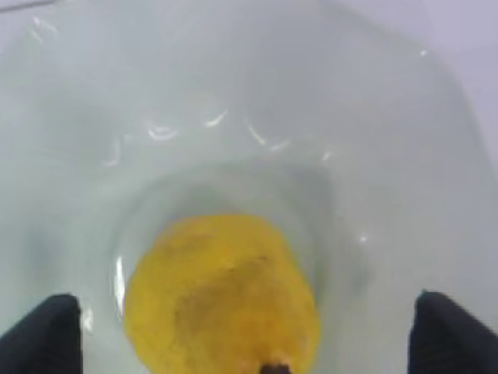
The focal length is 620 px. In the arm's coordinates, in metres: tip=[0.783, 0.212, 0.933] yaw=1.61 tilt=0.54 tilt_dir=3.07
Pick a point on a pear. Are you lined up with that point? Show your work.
Pear: pixel (223, 307)
Spot straight below the gripper: (225, 316)
Error right in the picture ≈ -0.001 m
Error up in the picture ≈ 0.003 m
Picture right, in the arm's axes = (cos(yaw), sin(yaw)) = (cos(1.61), sin(1.61)) = (-0.039, 0.999)
Picture up, in the arm's axes = (-sin(yaw), cos(yaw)) = (-0.999, -0.039)
Move = error right · picture right + error up · picture up = -0.001 · (-0.039, 0.999) + 0.003 · (-0.999, -0.039) = (-0.003, -0.001) m
Target = tip + move = (0.783, 0.212) + (-0.003, -0.001) = (0.780, 0.211) m
Distance to move = √((-0.003)² + (-0.001)²) = 0.003 m
Lined up (within 0.02 m)? 0.003 < 0.02, so yes
